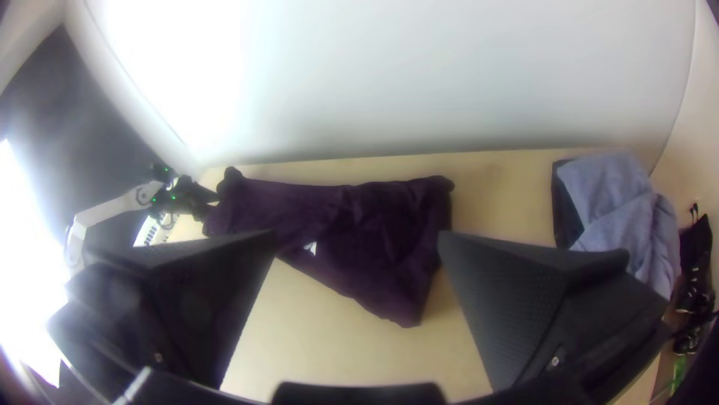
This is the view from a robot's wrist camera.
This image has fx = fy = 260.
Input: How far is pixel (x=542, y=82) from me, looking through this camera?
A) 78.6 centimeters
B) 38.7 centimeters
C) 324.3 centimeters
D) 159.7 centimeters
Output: B
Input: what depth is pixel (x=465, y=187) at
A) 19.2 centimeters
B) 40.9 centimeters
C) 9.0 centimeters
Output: B
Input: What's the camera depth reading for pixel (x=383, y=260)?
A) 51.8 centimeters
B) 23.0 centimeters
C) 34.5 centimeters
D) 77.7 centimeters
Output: C
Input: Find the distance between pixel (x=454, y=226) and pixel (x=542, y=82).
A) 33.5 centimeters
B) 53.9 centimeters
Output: A
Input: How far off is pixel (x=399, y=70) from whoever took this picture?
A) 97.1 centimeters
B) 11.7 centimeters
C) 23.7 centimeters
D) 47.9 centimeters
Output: D
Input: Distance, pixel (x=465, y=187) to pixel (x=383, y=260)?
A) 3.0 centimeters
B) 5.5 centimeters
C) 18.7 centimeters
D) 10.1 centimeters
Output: C
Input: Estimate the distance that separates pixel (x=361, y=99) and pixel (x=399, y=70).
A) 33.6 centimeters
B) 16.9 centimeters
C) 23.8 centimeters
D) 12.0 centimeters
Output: D
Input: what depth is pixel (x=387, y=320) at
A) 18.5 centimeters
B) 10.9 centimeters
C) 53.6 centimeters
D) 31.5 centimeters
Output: D
